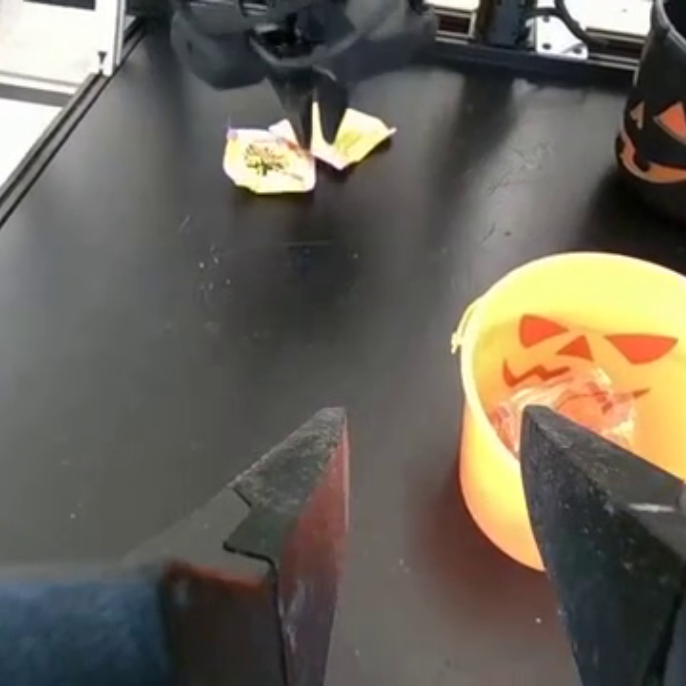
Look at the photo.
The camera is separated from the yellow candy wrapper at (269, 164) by 49.8 centimeters.
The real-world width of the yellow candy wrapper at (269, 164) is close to 7.2 centimeters.
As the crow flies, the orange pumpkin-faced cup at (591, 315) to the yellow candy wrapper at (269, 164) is 28.9 centimeters.
